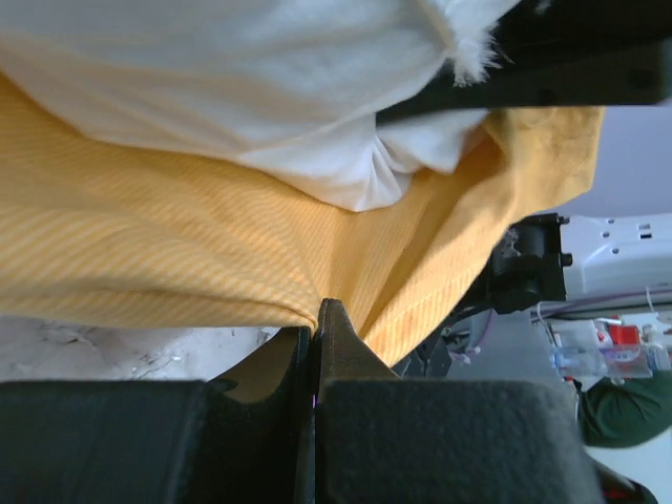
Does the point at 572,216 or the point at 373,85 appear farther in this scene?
the point at 572,216

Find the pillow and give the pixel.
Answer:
(263, 95)

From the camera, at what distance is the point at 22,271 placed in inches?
3.95

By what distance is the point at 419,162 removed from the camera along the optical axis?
0.667ft

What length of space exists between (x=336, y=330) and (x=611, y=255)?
1.185 ft

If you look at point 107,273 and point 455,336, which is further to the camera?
point 455,336

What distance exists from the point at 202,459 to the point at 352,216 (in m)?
0.183

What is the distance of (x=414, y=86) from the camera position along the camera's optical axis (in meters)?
0.161

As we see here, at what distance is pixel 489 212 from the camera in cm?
19.8

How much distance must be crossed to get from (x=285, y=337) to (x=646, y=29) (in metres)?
0.165

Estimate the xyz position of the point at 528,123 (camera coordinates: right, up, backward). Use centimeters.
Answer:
(9.6, 6.8, -20.8)

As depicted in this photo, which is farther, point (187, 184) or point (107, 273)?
point (187, 184)

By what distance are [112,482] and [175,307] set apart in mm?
97

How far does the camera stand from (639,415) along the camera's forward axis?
1.440 m

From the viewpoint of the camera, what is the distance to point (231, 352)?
27.1 centimetres

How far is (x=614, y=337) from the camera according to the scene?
2.510 ft

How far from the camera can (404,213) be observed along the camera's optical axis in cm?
21.1

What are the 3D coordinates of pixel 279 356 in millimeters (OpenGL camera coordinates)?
(-13, -22, -91)
